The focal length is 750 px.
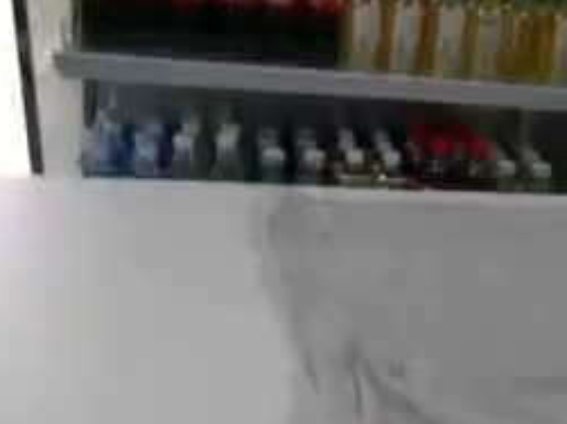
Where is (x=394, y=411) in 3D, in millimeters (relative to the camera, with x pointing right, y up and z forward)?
(48, -86, 313)

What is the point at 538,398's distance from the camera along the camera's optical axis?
0.323m

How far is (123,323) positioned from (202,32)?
98.0 cm

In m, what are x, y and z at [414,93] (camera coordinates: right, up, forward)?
(0.229, 0.202, 1.295)

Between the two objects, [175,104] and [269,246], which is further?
[175,104]

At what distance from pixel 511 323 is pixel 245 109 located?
3.728 feet

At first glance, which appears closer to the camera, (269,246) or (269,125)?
(269,246)

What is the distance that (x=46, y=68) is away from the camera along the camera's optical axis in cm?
123.5

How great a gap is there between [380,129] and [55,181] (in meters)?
1.007

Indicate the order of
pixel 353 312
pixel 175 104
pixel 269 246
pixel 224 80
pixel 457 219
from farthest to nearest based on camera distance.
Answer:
1. pixel 175 104
2. pixel 224 80
3. pixel 457 219
4. pixel 269 246
5. pixel 353 312

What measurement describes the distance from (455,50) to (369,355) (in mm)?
1036

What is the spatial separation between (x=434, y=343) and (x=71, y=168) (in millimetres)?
1119

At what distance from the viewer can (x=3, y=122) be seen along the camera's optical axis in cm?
192.6

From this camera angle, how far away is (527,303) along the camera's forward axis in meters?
0.410

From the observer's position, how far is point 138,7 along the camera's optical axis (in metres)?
1.267

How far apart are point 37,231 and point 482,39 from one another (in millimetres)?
1001

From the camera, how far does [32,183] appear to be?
0.546 meters

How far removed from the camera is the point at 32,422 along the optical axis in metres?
0.304

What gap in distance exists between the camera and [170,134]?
142.8 centimetres

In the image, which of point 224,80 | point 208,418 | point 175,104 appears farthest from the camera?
point 175,104

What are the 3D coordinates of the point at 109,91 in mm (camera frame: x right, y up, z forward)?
(-325, 227, 1530)

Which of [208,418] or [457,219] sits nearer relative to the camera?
[208,418]

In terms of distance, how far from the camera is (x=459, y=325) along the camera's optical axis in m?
0.383
